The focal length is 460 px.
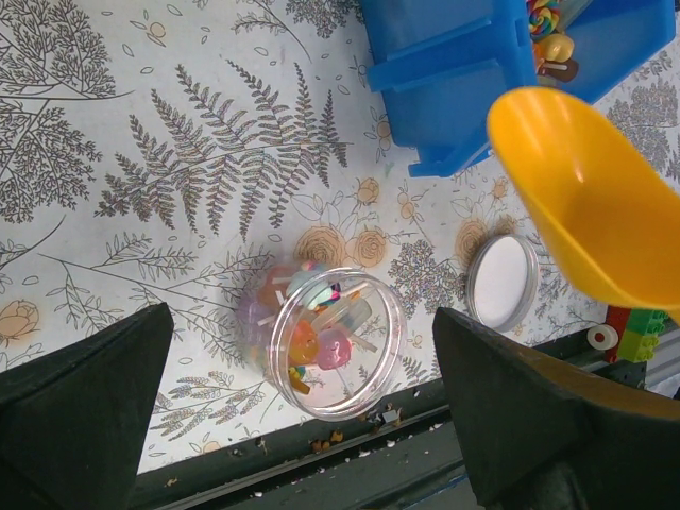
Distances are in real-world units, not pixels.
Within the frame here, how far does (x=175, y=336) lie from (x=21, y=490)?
0.189m

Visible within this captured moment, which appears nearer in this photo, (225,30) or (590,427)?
(590,427)

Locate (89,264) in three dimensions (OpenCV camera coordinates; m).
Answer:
(-0.128, 0.005, 0.223)

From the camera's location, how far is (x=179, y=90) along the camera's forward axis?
238 millimetres

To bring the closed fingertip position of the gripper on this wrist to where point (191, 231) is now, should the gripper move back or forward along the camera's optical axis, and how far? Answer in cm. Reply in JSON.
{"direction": "forward", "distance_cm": 10.3}

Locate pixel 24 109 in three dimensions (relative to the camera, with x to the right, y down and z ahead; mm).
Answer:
(-146, -67, 199)

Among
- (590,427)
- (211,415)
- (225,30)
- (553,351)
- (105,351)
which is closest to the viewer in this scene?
(590,427)

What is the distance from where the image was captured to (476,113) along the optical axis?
0.819 feet

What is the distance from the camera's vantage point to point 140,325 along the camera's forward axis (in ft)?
0.394

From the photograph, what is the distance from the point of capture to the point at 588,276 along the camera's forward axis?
20.9 centimetres

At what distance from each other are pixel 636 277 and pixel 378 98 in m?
0.186

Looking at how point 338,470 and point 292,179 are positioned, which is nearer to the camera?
point 292,179

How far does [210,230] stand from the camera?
10.13 inches

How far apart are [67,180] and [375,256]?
20.0 centimetres

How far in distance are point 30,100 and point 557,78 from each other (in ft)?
1.100

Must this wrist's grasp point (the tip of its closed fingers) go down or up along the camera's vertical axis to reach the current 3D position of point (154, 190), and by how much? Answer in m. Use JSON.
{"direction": "up", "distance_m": 0.055}

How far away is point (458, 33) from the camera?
0.230 meters

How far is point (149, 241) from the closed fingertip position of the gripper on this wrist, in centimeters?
13.0

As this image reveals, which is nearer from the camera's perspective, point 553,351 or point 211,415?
point 211,415

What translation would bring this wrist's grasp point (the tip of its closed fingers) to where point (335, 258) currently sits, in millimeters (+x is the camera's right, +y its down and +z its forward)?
(10, -18, 161)

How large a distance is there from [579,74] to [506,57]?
0.496 ft

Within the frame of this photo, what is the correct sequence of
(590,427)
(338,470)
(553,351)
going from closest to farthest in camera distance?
(590,427), (338,470), (553,351)

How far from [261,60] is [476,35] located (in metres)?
0.117

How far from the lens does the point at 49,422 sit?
3.00 inches

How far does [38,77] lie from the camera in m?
0.201

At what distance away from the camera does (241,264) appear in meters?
0.271

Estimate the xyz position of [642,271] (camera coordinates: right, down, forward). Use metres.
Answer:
(0.137, 0.008, 0.218)
